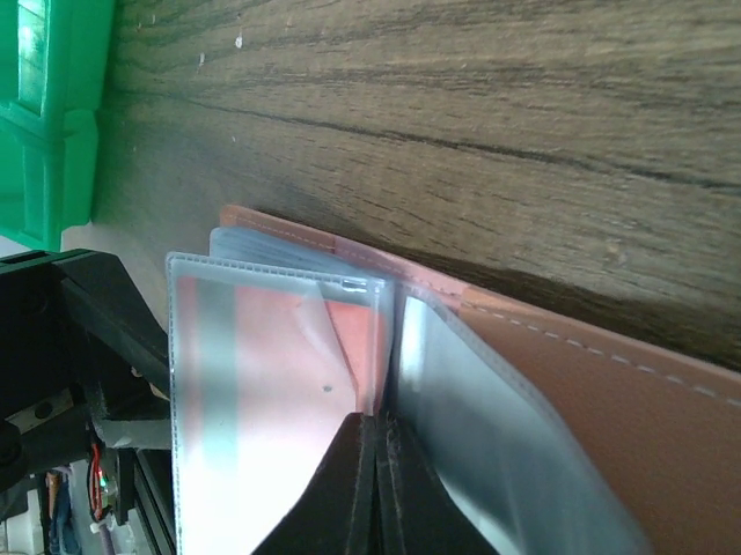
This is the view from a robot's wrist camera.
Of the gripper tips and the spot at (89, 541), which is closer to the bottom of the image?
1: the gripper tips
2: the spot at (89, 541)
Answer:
2
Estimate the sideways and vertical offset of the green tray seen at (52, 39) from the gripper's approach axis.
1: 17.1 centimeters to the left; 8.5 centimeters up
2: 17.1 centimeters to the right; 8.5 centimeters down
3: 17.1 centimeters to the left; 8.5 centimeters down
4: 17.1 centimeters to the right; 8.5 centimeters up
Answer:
1
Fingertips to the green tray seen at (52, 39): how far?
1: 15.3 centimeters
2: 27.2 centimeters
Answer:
2
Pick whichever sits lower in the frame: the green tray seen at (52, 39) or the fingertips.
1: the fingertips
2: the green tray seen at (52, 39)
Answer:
1
